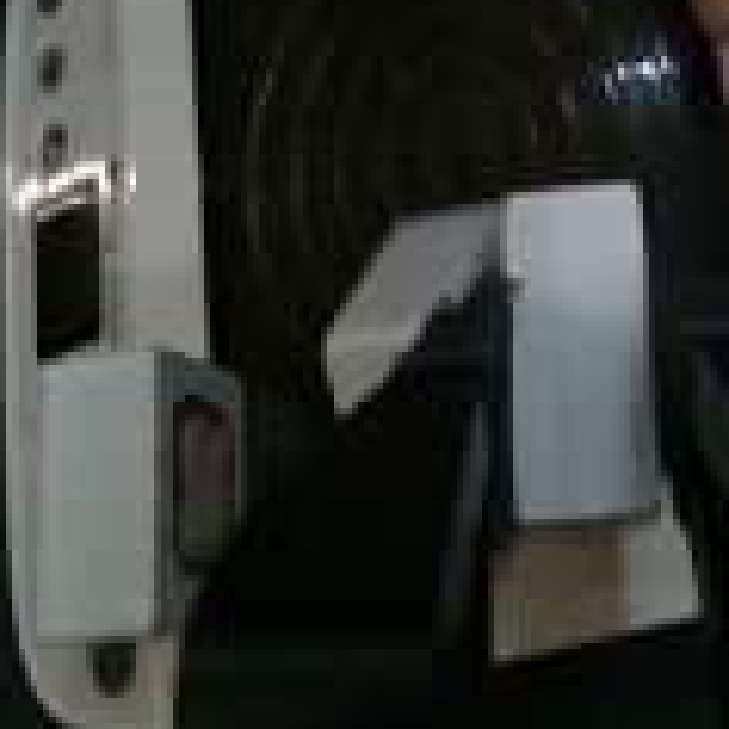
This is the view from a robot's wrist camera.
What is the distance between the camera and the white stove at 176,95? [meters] 0.226 m
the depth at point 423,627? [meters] 0.074 m
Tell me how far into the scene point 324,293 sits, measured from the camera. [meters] 0.217 m
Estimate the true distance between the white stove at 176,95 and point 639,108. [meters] 0.104 m
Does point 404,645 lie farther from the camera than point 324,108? no
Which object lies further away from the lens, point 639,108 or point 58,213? point 58,213
